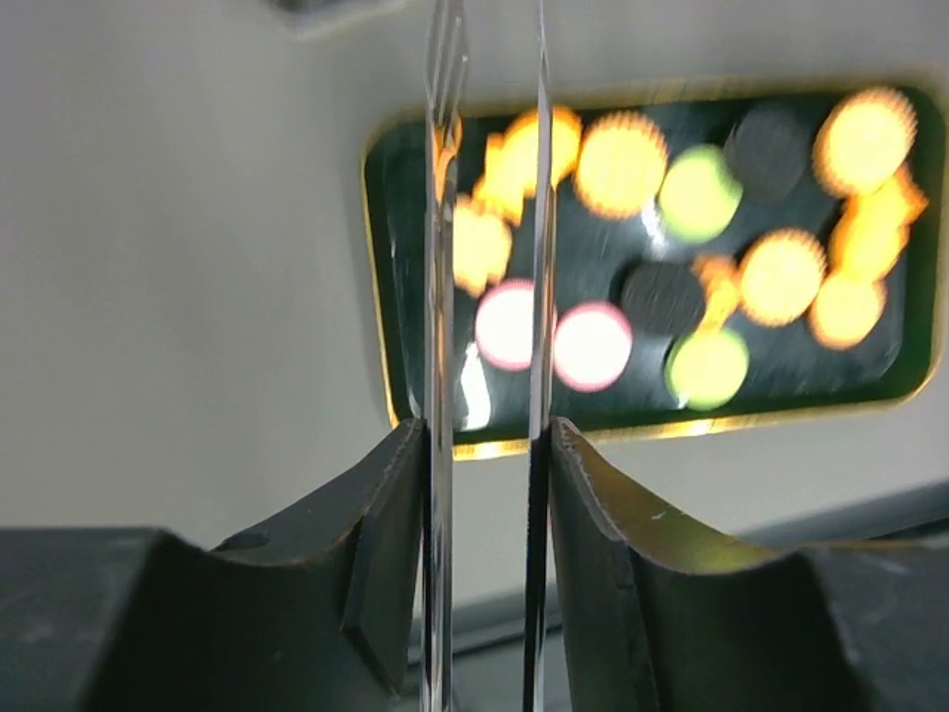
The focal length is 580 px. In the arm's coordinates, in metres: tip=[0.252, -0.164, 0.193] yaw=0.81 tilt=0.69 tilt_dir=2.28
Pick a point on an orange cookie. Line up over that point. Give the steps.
Orange cookie: at (625, 155)
Where the gripper would land: (462, 333)
Gap right in the image ≈ 0.086 m
Gap up in the image ≈ 0.094 m
Image right, in the arm's axes = (cos(yaw), sin(yaw)) = (cos(0.81), sin(0.81)) = (0.689, 0.724)
Image up, in the arm's axes = (-sin(yaw), cos(yaw)) = (-0.724, 0.689)
Move = gap right × image right + gap up × image up = 0.086 × (0.689, 0.724) + 0.094 × (-0.724, 0.689) = (-0.009, 0.127) m
New position = tip + move = (0.252, -0.164) + (-0.009, 0.127) = (0.243, -0.037) m
Distance to move = √((-0.009)² + 0.127²) = 0.127 m
Lined up before the move (within 0.02 m)? 0.127 ≥ 0.02, so no
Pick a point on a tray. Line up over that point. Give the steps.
Tray: at (798, 378)
Where the gripper would land: (462, 333)
Gap right in the image ≈ 0.200 m
Gap up in the image ≈ -0.032 m
Image right, in the arm's axes = (cos(yaw), sin(yaw)) = (cos(0.81), sin(0.81)) = (0.689, 0.724)
Image up, in the arm's axes = (-sin(yaw), cos(yaw)) = (-0.724, 0.689)
Move = gap right × image right + gap up × image up = 0.200 × (0.689, 0.724) + (-0.032) × (-0.724, 0.689) = (0.161, 0.123) m
New position = tip + move = (0.252, -0.164) + (0.161, 0.123) = (0.413, -0.041) m
Distance to move = √(0.161² + 0.123²) = 0.203 m
Lined up before the move (within 0.02 m)? 0.203 ≥ 0.02, so no
